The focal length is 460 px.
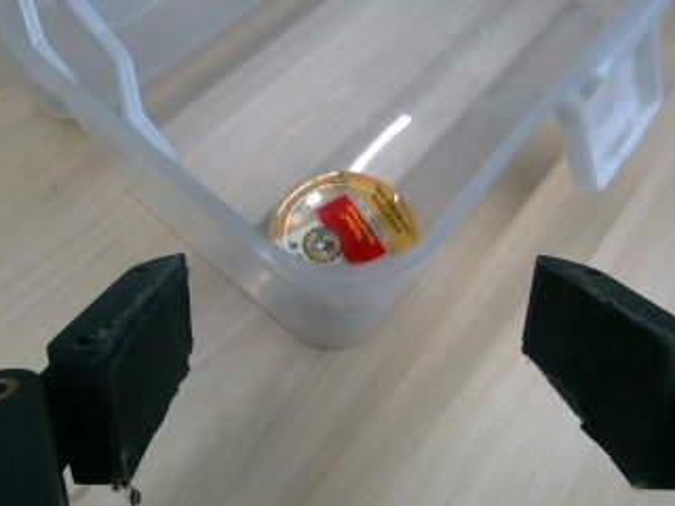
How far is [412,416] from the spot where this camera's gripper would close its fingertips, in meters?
0.119

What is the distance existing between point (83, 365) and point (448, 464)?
7.02 inches

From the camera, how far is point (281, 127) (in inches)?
10.73

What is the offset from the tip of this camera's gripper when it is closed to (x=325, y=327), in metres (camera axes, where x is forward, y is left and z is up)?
(0.103, 0.011, -0.028)

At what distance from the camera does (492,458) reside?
20.2 centimetres

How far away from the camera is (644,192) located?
10.47 inches

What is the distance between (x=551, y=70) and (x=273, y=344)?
0.819ft

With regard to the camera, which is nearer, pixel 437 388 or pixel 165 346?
pixel 165 346

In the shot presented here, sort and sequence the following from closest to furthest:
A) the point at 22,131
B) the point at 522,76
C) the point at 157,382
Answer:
the point at 157,382 < the point at 22,131 < the point at 522,76

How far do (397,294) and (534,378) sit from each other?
0.075 m

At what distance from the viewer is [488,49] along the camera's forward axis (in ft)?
1.008

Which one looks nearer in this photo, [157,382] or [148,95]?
[157,382]

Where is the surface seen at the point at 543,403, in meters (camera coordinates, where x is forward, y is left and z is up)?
(0.213, -0.094, -0.069)

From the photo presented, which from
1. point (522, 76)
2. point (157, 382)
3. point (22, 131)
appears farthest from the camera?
point (522, 76)

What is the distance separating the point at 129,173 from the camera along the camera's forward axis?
243mm

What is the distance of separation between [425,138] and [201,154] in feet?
0.432

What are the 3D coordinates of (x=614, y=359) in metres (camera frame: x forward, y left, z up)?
(0.076, -0.045, -0.017)

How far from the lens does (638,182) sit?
0.268 metres

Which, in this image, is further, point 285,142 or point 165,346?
point 285,142

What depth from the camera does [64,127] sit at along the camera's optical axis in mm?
266

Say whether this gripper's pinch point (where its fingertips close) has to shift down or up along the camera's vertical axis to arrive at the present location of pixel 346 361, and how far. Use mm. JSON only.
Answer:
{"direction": "down", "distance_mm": 44}

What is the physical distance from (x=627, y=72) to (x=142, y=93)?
0.260 m

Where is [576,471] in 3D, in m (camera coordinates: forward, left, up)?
(0.202, -0.104, -0.095)

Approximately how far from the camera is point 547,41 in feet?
1.029

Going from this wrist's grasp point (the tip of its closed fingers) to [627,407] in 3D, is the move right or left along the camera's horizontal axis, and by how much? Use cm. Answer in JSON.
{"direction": "right", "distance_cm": 4.0}

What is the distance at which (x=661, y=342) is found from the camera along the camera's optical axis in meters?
0.067

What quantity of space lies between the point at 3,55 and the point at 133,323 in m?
0.299
